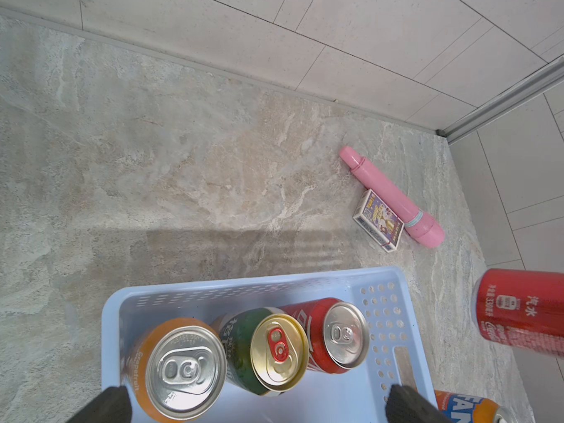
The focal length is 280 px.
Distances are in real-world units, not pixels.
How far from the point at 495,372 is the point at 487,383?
0.118 ft

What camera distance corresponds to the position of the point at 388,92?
1.904ft

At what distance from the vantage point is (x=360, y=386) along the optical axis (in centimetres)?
36.5

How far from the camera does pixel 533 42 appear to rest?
53.6 centimetres

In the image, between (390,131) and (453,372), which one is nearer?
(453,372)

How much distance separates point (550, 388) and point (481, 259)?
0.854ft

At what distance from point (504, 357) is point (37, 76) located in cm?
84.7

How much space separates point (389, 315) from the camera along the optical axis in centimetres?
35.8

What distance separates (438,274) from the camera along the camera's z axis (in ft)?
1.743

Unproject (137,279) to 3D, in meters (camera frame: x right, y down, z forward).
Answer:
(-0.149, 0.066, 0.270)

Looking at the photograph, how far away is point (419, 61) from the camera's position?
0.523 m

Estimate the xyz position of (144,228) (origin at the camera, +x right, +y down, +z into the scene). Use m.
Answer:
(-0.151, 0.018, 0.290)

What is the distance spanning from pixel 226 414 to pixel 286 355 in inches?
4.94

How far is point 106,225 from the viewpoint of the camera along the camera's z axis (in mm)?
272

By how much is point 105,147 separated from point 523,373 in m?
0.856

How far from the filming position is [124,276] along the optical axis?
0.265 meters

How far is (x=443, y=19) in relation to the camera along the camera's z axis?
0.458 meters

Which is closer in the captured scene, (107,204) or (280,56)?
(107,204)

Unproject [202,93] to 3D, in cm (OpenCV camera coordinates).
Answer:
(-11.2, -14.9, 38.8)

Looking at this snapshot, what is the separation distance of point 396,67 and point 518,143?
13.24 inches

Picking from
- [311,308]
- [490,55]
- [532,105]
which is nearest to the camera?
[311,308]

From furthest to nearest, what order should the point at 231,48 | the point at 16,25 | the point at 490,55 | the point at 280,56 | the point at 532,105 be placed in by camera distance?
the point at 532,105
the point at 490,55
the point at 280,56
the point at 231,48
the point at 16,25
